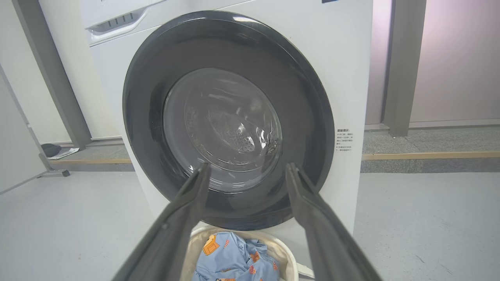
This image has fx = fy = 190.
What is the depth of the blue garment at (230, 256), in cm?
47.0
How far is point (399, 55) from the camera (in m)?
1.058
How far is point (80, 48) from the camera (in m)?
1.454
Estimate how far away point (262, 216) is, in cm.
45.5
